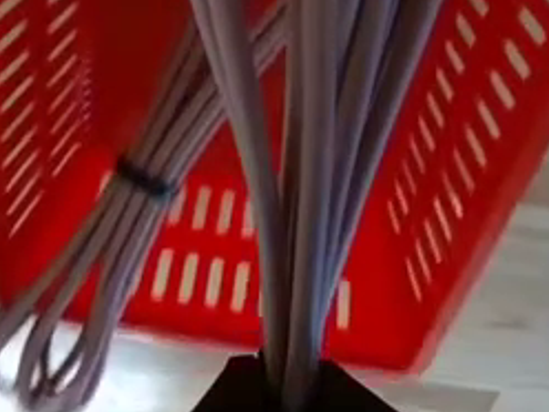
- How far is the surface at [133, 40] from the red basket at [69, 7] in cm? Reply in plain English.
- As the crow flies, the surface at [133, 40] to the red basket at [69, 7] is 2.5cm.
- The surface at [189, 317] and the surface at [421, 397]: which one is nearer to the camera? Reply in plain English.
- In the depth comparison of the surface at [189, 317] and the surface at [421, 397], the closer one is the surface at [189, 317].
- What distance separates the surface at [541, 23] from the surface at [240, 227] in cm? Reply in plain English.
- The segment joining the surface at [541, 23] and the surface at [240, 227] has a length of 9.7cm.
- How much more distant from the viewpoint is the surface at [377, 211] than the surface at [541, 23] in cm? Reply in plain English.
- With the surface at [541, 23] set to zero depth, the surface at [377, 211] sits at 6.9cm.
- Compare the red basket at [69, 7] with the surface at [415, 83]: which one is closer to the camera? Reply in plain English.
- Comparing the red basket at [69, 7] with the surface at [415, 83], the nearer to the camera is the red basket at [69, 7].
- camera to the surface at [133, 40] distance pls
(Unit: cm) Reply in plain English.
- Seen from the camera, the surface at [133, 40] lies at a depth of 19.3cm.
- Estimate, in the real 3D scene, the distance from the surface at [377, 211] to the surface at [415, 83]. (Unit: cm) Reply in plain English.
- The straight-line distance between the surface at [377, 211] and the surface at [415, 83] is 3.8cm.
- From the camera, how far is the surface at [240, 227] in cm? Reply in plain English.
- The camera is separated from the surface at [240, 227] by 20.8cm.
